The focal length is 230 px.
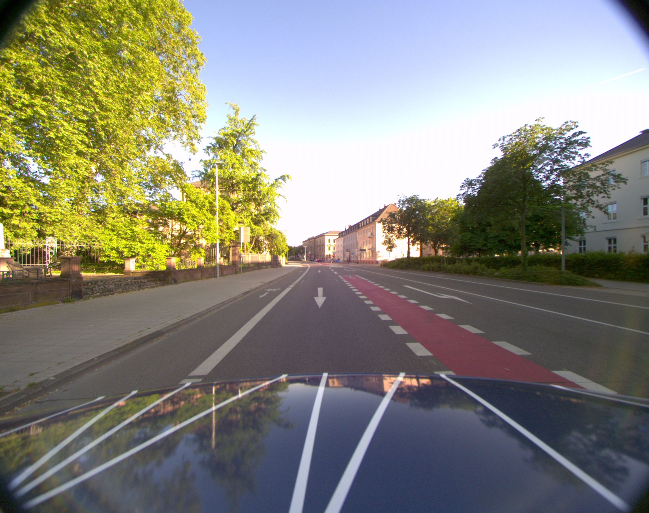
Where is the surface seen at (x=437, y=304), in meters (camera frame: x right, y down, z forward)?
(3.79, 1.55, 7.74)

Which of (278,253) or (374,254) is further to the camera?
(374,254)

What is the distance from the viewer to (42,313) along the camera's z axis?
21.1 ft

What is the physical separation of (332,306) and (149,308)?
19.4ft

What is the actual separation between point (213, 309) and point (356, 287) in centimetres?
738

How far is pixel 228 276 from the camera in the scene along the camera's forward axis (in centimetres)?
1942

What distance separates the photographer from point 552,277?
13035 mm

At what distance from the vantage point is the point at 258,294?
35.2ft

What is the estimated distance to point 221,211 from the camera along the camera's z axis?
17.9 metres

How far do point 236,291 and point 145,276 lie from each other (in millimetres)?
5380

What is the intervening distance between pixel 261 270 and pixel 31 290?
20903 mm

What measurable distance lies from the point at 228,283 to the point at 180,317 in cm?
810

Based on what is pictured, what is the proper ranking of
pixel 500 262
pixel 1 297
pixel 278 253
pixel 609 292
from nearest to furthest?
1. pixel 1 297
2. pixel 609 292
3. pixel 500 262
4. pixel 278 253

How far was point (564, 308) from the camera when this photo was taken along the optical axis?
7.19m

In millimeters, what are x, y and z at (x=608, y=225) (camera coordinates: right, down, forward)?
(33850, -3997, 27310)

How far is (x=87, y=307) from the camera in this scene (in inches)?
289

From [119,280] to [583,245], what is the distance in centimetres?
5364

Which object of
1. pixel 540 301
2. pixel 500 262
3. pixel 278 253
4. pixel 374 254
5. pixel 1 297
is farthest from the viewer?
pixel 374 254

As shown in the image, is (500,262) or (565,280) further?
(500,262)

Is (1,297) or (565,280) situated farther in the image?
(565,280)

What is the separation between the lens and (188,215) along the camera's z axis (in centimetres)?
1507

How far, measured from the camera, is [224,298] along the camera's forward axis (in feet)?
30.8

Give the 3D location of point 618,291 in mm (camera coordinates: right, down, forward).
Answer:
(14477, 1583, 11281)
